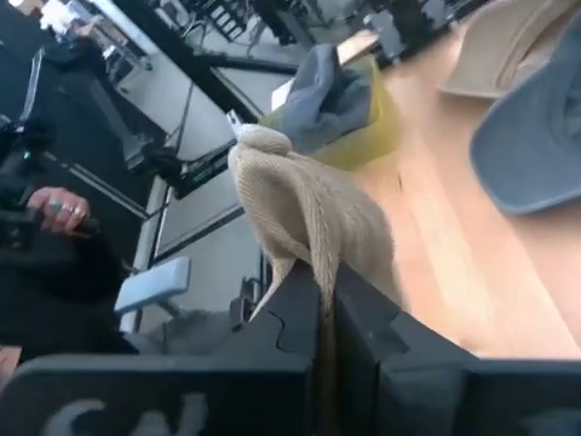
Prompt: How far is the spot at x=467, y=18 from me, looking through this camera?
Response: 65.9cm

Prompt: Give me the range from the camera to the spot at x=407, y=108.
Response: 63.7cm

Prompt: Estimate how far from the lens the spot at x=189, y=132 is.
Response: 332.1cm

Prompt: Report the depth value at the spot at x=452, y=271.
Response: 44.4cm

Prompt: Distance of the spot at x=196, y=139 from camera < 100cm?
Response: No

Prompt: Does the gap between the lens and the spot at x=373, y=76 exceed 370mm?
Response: Yes

